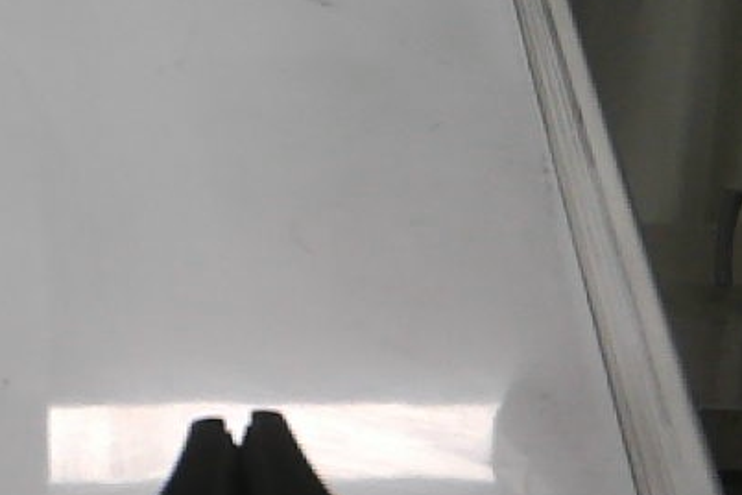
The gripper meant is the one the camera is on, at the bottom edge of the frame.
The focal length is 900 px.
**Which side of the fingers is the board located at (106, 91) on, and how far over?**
4.3 centimetres left

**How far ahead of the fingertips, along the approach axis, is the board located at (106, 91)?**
20.7 centimetres

